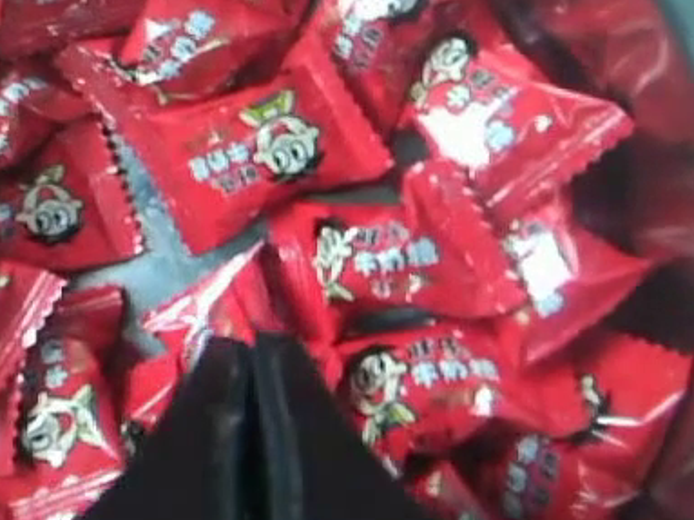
> If I drew a straight line from the spot at pixel column 357, row 307 to the red candies at column 260, row 136, how long would it be?
A) 3.4 centimetres B) 7.3 centimetres C) 15.6 centimetres D) 1.6 centimetres
A
> depth from camera for the red candies at column 260, row 136
A) 23.1 centimetres B) 15.6 centimetres
B
> From this vantage point, how far off is the spot at pixel column 216, row 508?
A) 7.8 centimetres B) 4.2 centimetres
A
> the camera and the spot at pixel column 75, row 442 less than 10 centimetres apart?
A) Yes B) No
B
